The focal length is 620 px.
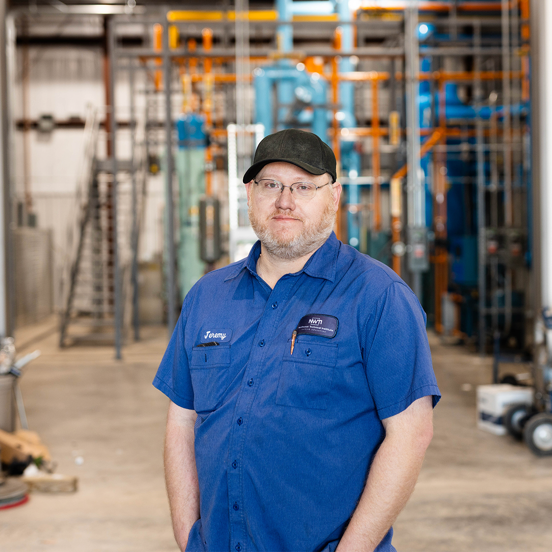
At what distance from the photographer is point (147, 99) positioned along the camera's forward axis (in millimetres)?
11547

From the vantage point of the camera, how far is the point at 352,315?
1590mm

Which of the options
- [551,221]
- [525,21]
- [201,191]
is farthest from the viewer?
[201,191]

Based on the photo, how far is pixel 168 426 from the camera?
190 cm

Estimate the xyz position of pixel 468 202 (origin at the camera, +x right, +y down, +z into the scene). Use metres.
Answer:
(3.55, -1.36, 11.44)

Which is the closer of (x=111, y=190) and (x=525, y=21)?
(x=525, y=21)

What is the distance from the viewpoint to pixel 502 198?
11891 mm

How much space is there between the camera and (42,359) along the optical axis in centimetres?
950

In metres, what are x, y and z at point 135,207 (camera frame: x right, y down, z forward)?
(-2.33, -1.13, 10.27)

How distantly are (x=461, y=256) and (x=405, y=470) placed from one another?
873 centimetres

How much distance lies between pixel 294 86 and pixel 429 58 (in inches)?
150

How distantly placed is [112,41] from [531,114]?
581cm

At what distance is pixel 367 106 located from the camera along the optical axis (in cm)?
1560

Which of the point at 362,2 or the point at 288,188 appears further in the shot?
the point at 362,2

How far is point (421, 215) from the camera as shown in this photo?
10.8m

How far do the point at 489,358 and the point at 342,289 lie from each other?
7763 millimetres

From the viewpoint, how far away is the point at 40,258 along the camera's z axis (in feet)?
45.6

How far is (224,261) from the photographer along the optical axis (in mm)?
12750

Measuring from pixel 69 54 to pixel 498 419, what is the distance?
14673mm

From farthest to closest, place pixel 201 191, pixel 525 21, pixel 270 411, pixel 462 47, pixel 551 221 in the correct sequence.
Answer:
pixel 462 47 → pixel 201 191 → pixel 525 21 → pixel 551 221 → pixel 270 411

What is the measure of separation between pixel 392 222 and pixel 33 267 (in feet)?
26.2

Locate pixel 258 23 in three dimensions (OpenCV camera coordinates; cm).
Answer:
(-24, -344, 841)

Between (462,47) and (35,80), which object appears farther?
(35,80)
